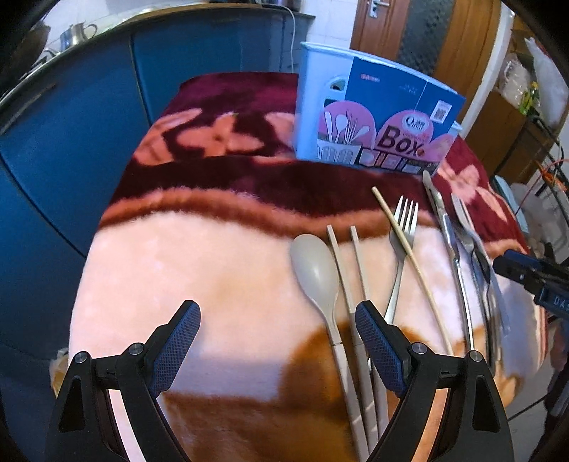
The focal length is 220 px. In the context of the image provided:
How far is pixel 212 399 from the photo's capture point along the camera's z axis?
10.1 centimetres

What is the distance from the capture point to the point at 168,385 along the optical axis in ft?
0.215

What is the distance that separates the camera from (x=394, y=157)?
7.51 inches

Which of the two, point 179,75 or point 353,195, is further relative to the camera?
point 179,75

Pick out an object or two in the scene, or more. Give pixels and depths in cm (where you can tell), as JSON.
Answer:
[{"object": "white utensil box", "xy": [370, 113], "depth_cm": 15.1}, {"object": "beige spoon", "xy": [315, 269], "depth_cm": 14.3}, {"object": "blanket-covered table", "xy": [213, 256], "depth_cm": 14.6}, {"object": "metal knife", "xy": [452, 242], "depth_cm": 16.0}, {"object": "bamboo chopstick", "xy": [408, 248], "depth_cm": 15.3}, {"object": "blue kitchen counter", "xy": [71, 124]}]

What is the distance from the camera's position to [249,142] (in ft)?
0.767

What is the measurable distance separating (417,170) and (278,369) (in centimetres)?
24.3

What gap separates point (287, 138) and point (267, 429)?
0.888 feet

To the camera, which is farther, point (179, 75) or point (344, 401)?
point (179, 75)

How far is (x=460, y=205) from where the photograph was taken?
187 mm

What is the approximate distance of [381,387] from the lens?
104 mm

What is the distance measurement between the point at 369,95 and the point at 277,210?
4.86 inches

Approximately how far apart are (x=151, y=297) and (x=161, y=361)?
0.077 metres

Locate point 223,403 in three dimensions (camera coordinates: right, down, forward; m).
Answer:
(-0.032, 0.094, 0.100)

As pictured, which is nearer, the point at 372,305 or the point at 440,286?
the point at 372,305

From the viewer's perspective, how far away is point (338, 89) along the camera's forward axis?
139mm

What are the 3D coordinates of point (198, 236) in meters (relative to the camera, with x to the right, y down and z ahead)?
(-0.060, -0.005, 0.154)

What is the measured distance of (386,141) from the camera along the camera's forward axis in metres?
0.173
